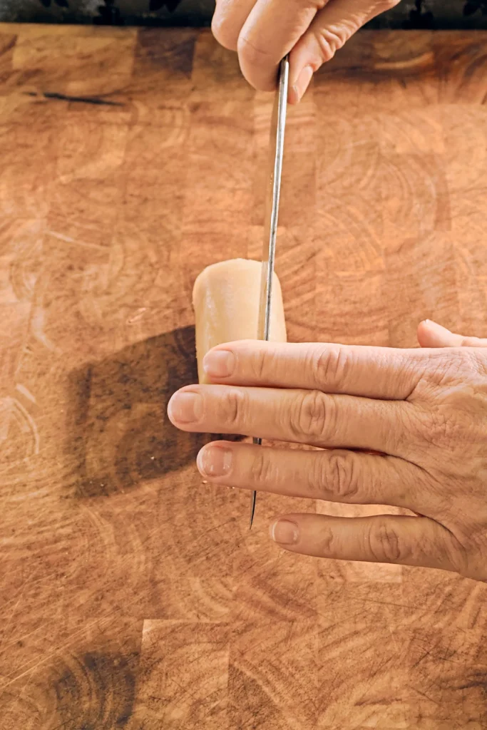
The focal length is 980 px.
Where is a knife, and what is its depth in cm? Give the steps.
Pixel: (271, 216)
Endpoints: (252, 519), (285, 59)
Span in pixels = √((285 - 252)² + (519 - 59)²) = 461 px
Real span ≈ 16.2 cm
Distance = focal length · real span / span in pixels = 980 · 16.2 / 461 = 34.4 cm
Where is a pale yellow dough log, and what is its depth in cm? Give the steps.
Pixel: (232, 305)
Endpoints: (199, 378), (262, 264)
Span in pixels = √((262 - 199)² + (378 - 264)²) = 130 px
Real span ≈ 5.3 cm
Distance = focal length · real span / span in pixels = 980 · 5.3 / 130 = 40.0 cm
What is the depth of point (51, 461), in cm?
39.8
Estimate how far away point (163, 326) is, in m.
0.424
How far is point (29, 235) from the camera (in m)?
0.444
